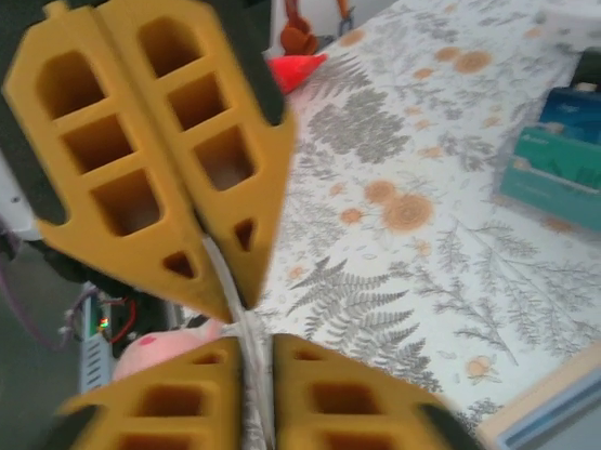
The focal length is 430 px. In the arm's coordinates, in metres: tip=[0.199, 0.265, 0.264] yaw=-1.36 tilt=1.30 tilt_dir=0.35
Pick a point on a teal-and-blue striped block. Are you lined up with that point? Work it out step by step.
Teal-and-blue striped block: at (558, 154)
Spot straight below the gripper: (258, 356)
Gap right in the picture ≈ 0.155 m
Gap up in the picture ≈ 0.214 m
Picture right, in the arm's axes = (cos(yaw), sin(yaw)) = (cos(-1.36), sin(-1.36)) = (0.209, -0.978)
Picture up, in the arm's axes = (-sin(yaw), cos(yaw)) = (0.978, 0.209)
Move = gap right × picture right + gap up × picture up = 0.155 × (0.209, -0.978) + 0.214 × (0.978, 0.209) = (0.242, -0.107) m
Goal = tip + move = (0.199, 0.265) + (0.242, -0.107) = (0.441, 0.158) m
Length of the move = √(0.242² + (-0.107)²) = 0.265 m
Lined up (within 0.02 m)? 0.265 ≥ 0.02, so no
